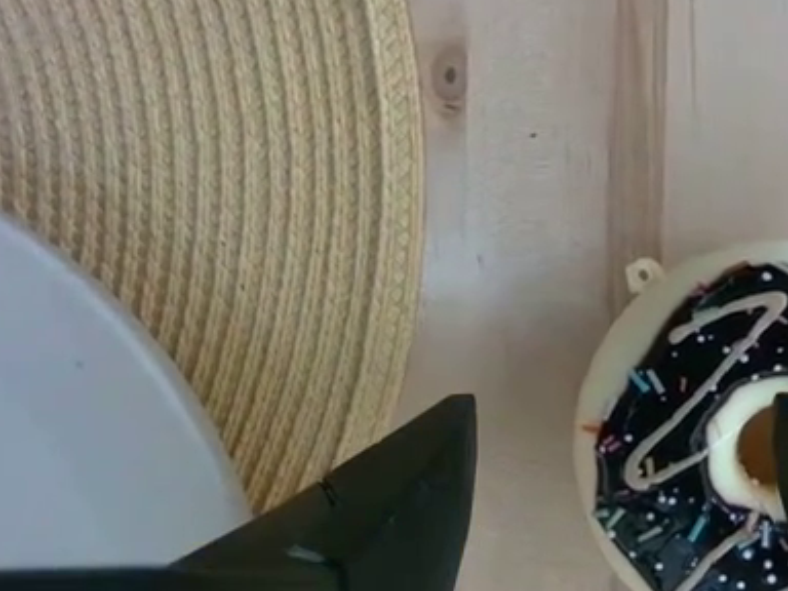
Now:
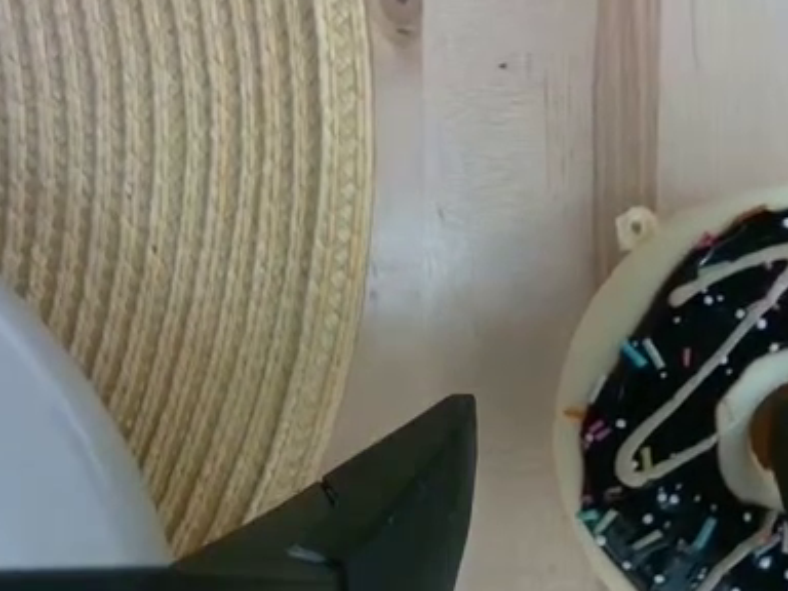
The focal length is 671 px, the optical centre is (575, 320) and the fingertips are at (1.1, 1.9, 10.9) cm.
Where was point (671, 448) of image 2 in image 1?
[670, 458]
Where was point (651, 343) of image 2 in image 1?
[654, 373]
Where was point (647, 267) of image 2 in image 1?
[651, 310]
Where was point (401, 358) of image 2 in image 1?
[443, 380]
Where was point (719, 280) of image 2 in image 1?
[709, 322]
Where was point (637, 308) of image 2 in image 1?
[642, 344]
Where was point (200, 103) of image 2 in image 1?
[282, 167]
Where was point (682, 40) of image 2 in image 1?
[684, 113]
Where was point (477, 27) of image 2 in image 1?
[511, 104]
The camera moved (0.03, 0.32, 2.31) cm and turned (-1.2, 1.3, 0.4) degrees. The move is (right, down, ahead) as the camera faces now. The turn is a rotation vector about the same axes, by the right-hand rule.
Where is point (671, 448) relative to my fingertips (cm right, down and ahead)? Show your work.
Same point in image 1: (670, 458)
Lens distortion: small, but the shift is too small to rely on once the turn is undone
Depth by eye ≈ 10.2 cm
Right of the camera = (x − centre x) × depth / focal length = (671 − 575) × 10.2 / 671 = 1.5 cm
Down from the camera = (y − centre y) × depth / focal length = (448 − 320) × 10.2 / 671 = 1.9 cm
From the fingertips = (right, down, depth) − fingertips = (1.5, 1.9, 10.2) − (1.1, 1.9, 10.9) = (0.4, 0.0, -0.7) cm
Between the fingers? yes
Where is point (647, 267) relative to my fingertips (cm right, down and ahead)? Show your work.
Same point in image 1: (651, 310)
Lens distortion: small
Corrected for the turn = (651, 310) rotated by (1.2, -1.3, -0.4) degrees = (636, 295)
Disparity in y = 295 − 267 = 28 px
Pixels from centre = 295 − 320 = -25 px
Depth = (focal length × move down − pixels from centre × move ahead) / disparity = (671 × 0.32 − (-25) × 2.31) / 28 = (214.72 − (-57.75)) / 28 = 272.47 / 28 = 9.7 cm
Right of the camera = (x − centre x) × depth / focal length = (647 − 575) × 9.7 / 671 = 1.0 cm
Down from the camera = (y − centre y) × depth / focal length = (267 − 320) × 9.7 / 671 = -0.8 cm
From the fingertips = (right, down, depth) − fingertips = (1.0, -0.8, 9.7) − (1.1, 1.9, 10.9) = (-0.1, -2.7, -1.2) cm
Between the fingers? no
